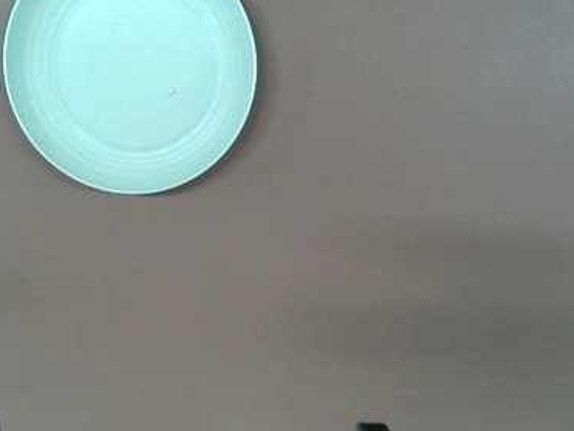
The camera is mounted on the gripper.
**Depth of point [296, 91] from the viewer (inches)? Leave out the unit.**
22.0

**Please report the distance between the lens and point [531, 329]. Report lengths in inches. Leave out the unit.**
24.6

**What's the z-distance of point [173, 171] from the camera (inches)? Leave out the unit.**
21.9

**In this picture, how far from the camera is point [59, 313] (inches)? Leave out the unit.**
23.5

